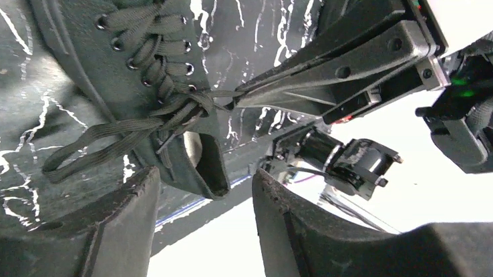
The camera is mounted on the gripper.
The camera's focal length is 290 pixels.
[request] Tell me the gap between the fingertips and the shoe at [113, 17].
A) 4 cm B) 7 cm C) 3 cm D) 10 cm
[reply] D
